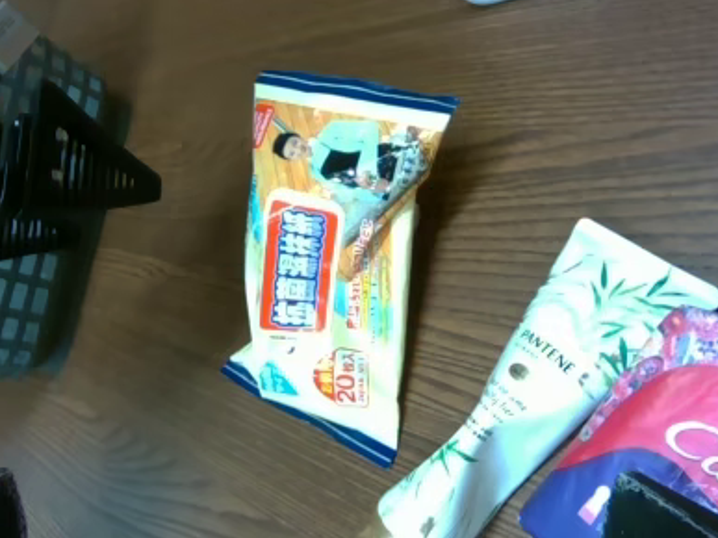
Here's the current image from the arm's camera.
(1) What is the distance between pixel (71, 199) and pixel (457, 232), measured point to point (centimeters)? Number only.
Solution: 22.2
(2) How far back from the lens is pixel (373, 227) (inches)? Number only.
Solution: 13.8
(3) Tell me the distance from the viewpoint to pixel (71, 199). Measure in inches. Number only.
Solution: 10.9
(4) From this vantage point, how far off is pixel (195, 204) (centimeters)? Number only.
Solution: 55.9
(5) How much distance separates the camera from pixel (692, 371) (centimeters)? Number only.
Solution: 23.4
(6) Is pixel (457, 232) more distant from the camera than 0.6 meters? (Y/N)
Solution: N
